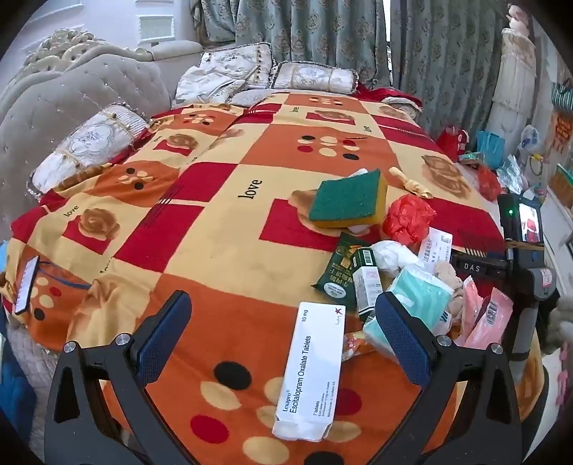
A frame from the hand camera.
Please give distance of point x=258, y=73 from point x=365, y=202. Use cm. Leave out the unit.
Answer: 180.3
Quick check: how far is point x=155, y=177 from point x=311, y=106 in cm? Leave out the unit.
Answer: 61.3
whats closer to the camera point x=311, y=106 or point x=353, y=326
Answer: point x=353, y=326
